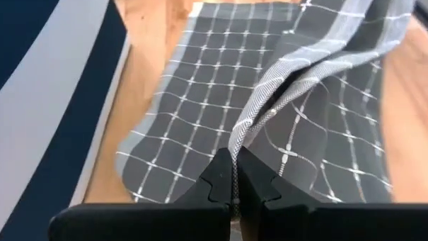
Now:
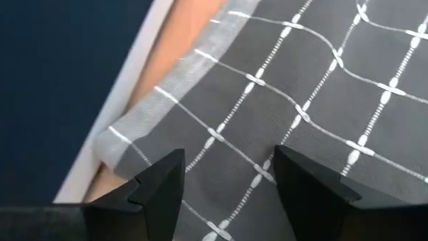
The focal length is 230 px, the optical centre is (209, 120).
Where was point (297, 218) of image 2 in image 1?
on the gripper
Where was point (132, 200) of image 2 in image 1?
on the gripper
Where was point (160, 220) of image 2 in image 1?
on the gripper
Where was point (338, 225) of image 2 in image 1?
on the gripper
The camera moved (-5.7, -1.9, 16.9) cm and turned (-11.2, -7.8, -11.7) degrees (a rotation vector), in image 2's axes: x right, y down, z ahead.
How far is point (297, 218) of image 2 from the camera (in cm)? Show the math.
Same point in image 1: it moves with the camera, so can't triangulate
Depth by eye: about 8.4 cm
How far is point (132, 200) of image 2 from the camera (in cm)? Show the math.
Same point in image 1: it moves with the camera, so can't triangulate
Depth by eye: about 6.1 cm
